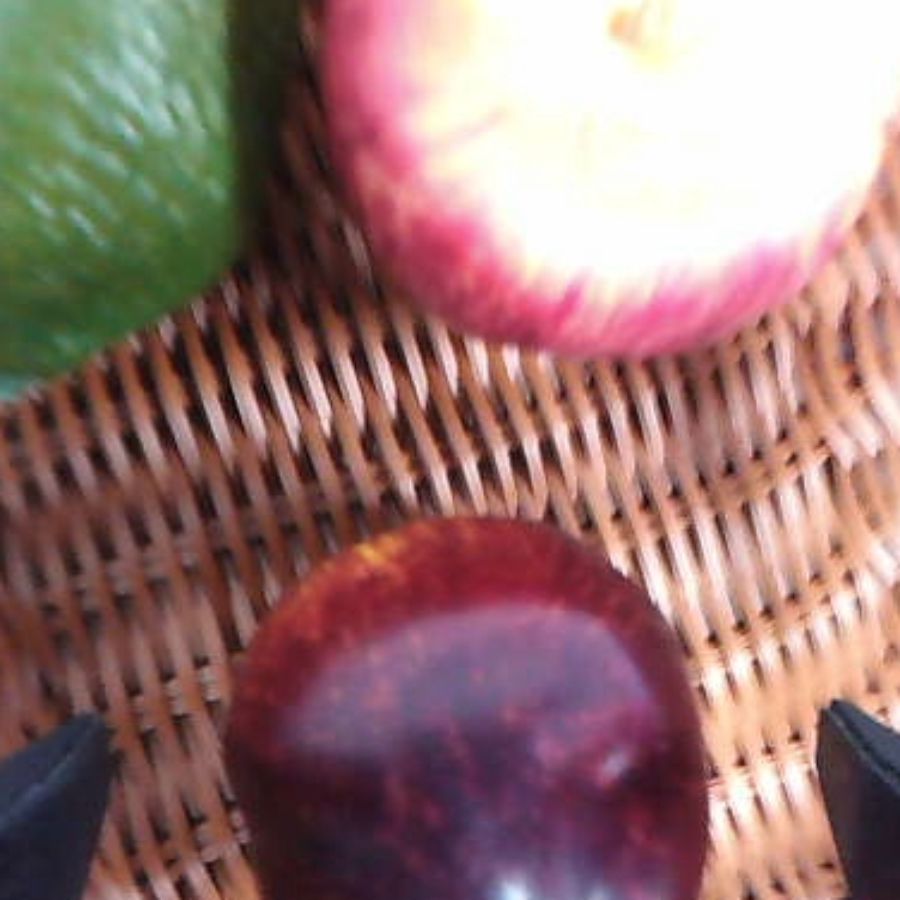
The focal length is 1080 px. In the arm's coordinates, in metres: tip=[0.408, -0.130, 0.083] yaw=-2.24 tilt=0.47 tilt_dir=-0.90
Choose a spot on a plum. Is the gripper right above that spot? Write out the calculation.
Plum: at (472, 791)
Going straight down, the gripper lands at: (476, 739)
Offset right in the image ~ -0.001 m
Offset up in the image ~ -0.003 m
Image right, in the arm's axes = (cos(yaw), sin(yaw)) = (cos(-2.24), sin(-2.24)) = (-0.620, -0.784)
Image up, in the arm's axes = (-sin(yaw), cos(yaw)) = (0.784, -0.620)
Move = offset right * image right + offset up * image up = -0.001 * (-0.620, -0.784) + (-0.003) * (0.784, -0.620) = (-0.002, 0.003) m
Goal = tip + move = (0.408, -0.130) + (-0.002, 0.003) = (0.406, -0.127) m
Distance to move = sqrt((-0.002)**2 + 0.003**2) = 0.004 m
Lined up (within 0.02 m)? 0.004 < 0.02, so yes
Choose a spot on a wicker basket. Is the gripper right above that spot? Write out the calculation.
Wicker basket: at (882, 453)
Going straight down, the gripper lands at: (476, 739)
Offset right in the image ~ 0.071 m
Offset up in the image ~ 0.038 m
Image right, in the arm's axes = (cos(yaw), sin(yaw)) = (cos(-2.24), sin(-2.24)) = (-0.620, -0.784)
Image up, in the arm's axes = (-sin(yaw), cos(yaw)) = (0.784, -0.620)
Move = offset right * image right + offset up * image up = 0.071 * (-0.620, -0.784) + 0.038 * (0.784, -0.620) = (-0.014, -0.079) m
Goal = tip + move = (0.408, -0.130) + (-0.014, -0.079) = (0.394, -0.209) m
Distance to move = sqrt((-0.014)**2 + (-0.079)**2) = 0.080 m
Lined up (within 0.02 m)? 0.080 >= 0.02, so no
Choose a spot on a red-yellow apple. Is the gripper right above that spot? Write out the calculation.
Red-yellow apple: at (630, 96)
Going straight down, the gripper lands at: (476, 739)
Offset right in the image ~ 0.015 m
Offset up in the image ~ 0.067 m
Image right, in the arm's axes = (cos(yaw), sin(yaw)) = (cos(-2.24), sin(-2.24)) = (-0.620, -0.784)
Image up, in the arm's axes = (-sin(yaw), cos(yaw)) = (0.784, -0.620)
Move = offset right * image right + offset up * image up = 0.015 * (-0.620, -0.784) + 0.067 * (0.784, -0.620) = (0.043, -0.053) m
Goal = tip + move = (0.408, -0.130) + (0.043, -0.053) = (0.451, -0.183) m
Distance to move = sqrt(0.043**2 + (-0.053)**2) = 0.068 m
Lined up (within 0.02 m)? 0.068 >= 0.02, so no
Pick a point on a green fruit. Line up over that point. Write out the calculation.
Green fruit: at (22, 104)
Going straight down, the gripper lands at: (476, 739)
Offset right in the image ~ -0.048 m
Offset up in the image ~ 0.069 m
Image right, in the arm's axes = (cos(yaw), sin(yaw)) = (cos(-2.24), sin(-2.24)) = (-0.620, -0.784)
Image up, in the arm's axes = (-sin(yaw), cos(yaw)) = (0.784, -0.620)
Move = offset right * image right + offset up * image up = -0.048 * (-0.620, -0.784) + 0.069 * (0.784, -0.620) = (0.084, -0.005) m
Goal = tip + move = (0.408, -0.130) + (0.084, -0.005) = (0.492, -0.135) m
Distance to move = sqrt(0.084**2 + (-0.005)**2) = 0.084 m
Lined up already (within 0.02 m)? 0.084 >= 0.02, so no
